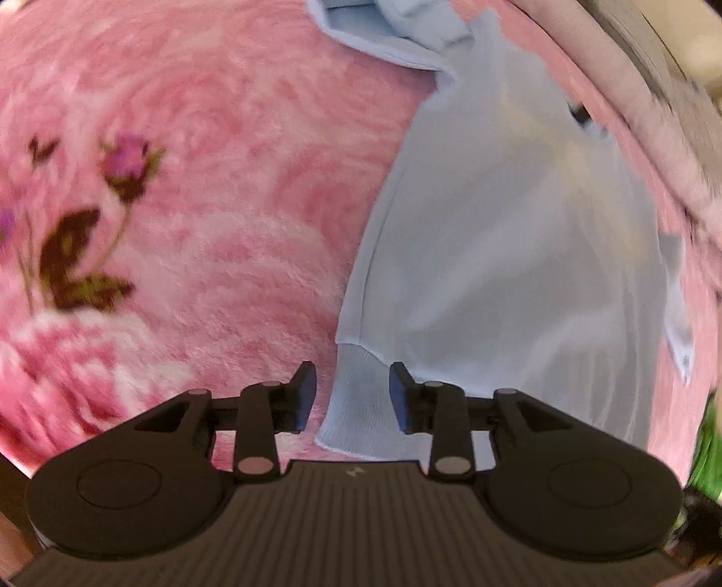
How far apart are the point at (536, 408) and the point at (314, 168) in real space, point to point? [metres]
About 0.178 metres, straight-line.

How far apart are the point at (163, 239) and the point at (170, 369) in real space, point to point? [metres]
About 0.067 metres, straight-line.

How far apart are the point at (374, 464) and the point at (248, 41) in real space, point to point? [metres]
About 0.286 metres, straight-line.

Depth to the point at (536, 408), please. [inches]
It's about 3.3 inches away.

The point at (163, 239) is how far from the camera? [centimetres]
Depth: 15.5 centimetres.

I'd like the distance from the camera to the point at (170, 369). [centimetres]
Estimated at 14.5 centimetres.

